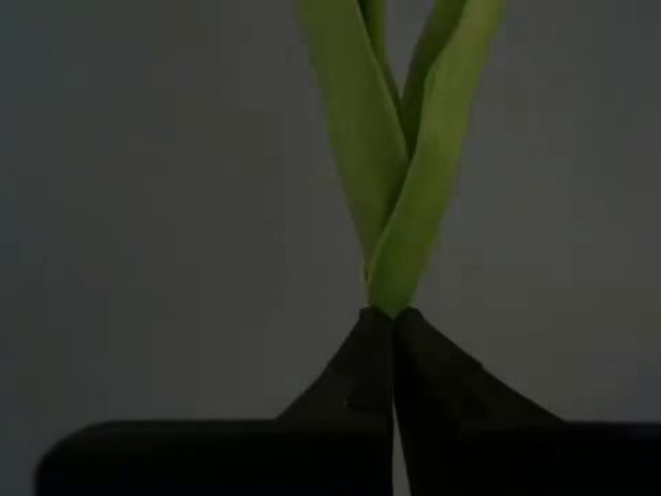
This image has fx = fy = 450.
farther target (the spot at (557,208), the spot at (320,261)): the spot at (557,208)
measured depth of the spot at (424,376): 0.071 metres
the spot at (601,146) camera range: 0.214 metres
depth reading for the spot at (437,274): 0.196 metres
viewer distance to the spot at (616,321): 0.226 metres
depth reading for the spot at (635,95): 0.217 metres
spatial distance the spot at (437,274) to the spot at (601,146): 0.109 metres
